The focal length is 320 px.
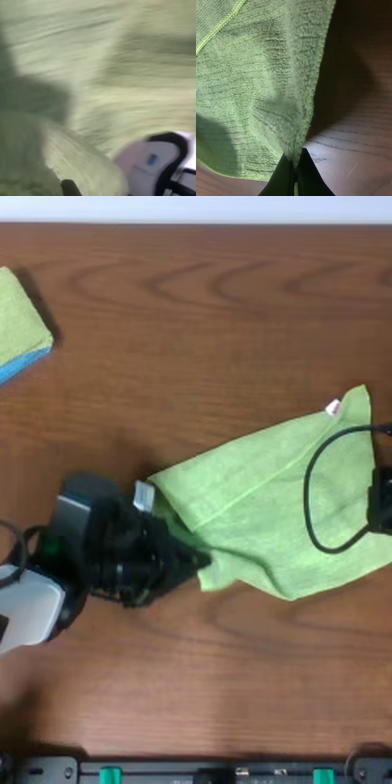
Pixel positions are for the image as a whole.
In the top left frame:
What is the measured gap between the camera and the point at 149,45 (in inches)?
8.56

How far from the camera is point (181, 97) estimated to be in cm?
24.5

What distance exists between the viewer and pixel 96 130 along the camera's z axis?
212mm

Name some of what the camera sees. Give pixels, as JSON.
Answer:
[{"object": "cloth", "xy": [28, 33]}]

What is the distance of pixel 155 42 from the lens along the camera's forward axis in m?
0.220

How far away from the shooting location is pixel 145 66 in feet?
0.719

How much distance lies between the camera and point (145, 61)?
0.218 metres
